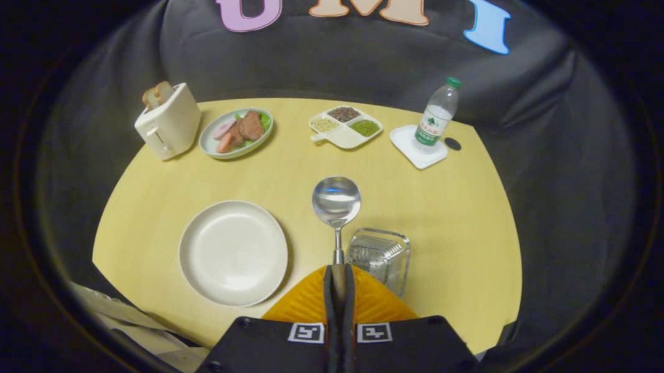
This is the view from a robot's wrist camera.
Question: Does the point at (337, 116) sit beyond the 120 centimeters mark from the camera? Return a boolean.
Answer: False

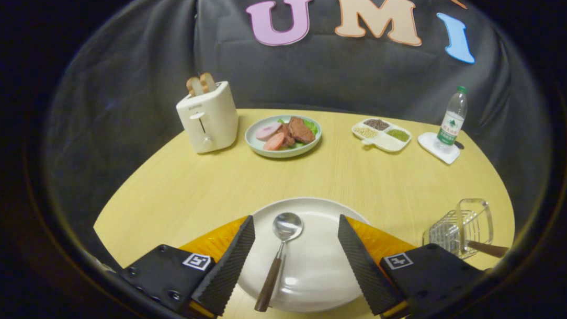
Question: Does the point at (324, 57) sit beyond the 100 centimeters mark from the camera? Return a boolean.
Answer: False

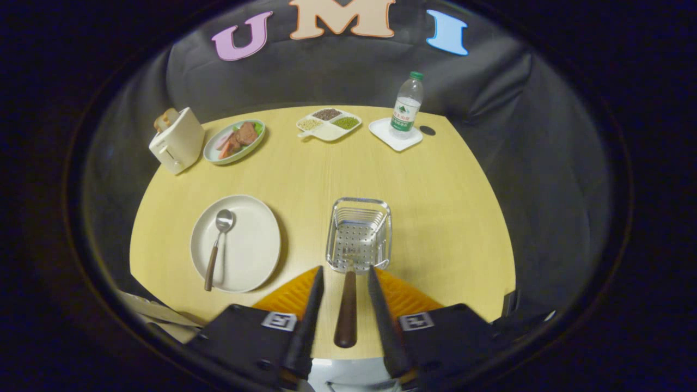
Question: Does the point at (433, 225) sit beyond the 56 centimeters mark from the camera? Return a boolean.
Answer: False

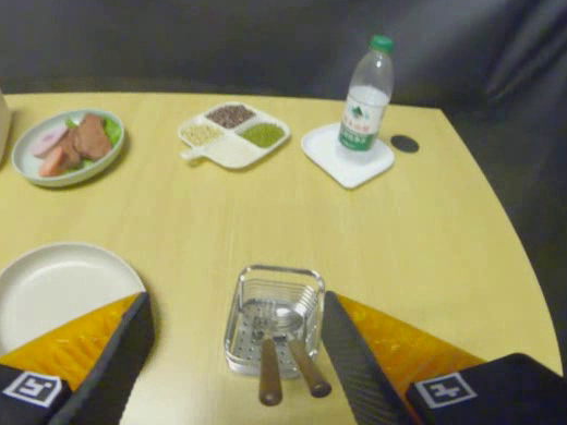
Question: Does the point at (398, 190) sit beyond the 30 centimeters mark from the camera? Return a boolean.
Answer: True

